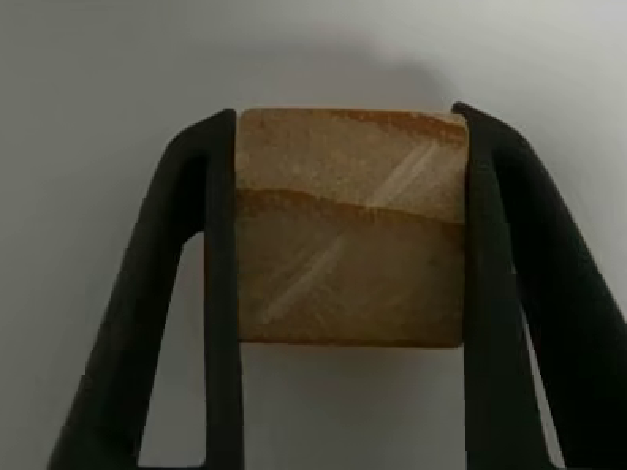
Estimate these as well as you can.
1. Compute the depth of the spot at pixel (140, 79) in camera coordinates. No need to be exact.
From where the picture was taken, the spot at pixel (140, 79) is about 15 centimetres away.
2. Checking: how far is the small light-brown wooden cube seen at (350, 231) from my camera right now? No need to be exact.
The photo places the small light-brown wooden cube seen at (350, 231) at a depth of 13 centimetres.
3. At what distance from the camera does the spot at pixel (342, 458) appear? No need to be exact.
The spot at pixel (342, 458) appears at a camera distance of 15 centimetres.
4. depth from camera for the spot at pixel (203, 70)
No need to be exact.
The spot at pixel (203, 70) lies at roughly 15 centimetres from the camera.
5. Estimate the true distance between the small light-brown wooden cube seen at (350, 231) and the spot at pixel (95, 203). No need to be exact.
The direct distance between the small light-brown wooden cube seen at (350, 231) and the spot at pixel (95, 203) works out to 4 centimetres.
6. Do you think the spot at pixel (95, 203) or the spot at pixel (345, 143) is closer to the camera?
Depth-wise, of the spot at pixel (95, 203) and the spot at pixel (345, 143), the nearer is the spot at pixel (345, 143).
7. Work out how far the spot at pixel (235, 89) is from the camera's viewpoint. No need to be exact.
Looking through the camera, the spot at pixel (235, 89) is about 15 centimetres away.
